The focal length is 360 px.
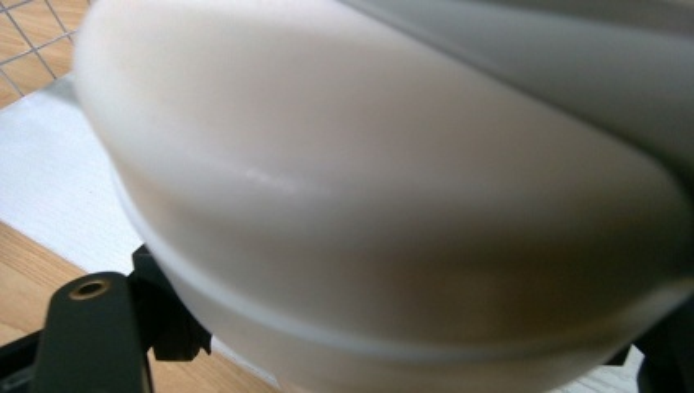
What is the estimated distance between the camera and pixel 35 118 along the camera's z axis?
0.229m

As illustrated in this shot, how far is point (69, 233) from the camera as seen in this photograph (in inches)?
6.61

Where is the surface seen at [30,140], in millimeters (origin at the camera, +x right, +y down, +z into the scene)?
(-192, -34, 215)

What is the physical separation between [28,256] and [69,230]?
0.032m

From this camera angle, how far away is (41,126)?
0.732 ft

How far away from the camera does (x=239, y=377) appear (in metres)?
0.138

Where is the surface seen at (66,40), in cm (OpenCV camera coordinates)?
(-26.5, -14.8, 33.4)

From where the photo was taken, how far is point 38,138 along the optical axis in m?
0.215

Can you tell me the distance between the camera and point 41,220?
6.85 inches

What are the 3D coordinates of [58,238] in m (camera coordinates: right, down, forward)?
(-0.136, 0.020, 0.166)

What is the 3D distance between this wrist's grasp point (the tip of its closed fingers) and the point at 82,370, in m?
0.080

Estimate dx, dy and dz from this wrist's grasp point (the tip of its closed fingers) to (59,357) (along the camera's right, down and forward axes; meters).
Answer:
(-0.050, 0.017, -0.062)

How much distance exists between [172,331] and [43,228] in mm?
147

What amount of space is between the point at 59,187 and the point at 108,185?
0.027m

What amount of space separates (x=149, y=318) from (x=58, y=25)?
42.4cm

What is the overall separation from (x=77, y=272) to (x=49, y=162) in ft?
0.242

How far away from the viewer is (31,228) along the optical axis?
17.1cm

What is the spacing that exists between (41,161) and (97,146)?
0.030 meters

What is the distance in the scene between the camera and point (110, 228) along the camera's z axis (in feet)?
0.553

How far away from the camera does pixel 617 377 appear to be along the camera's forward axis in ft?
0.314
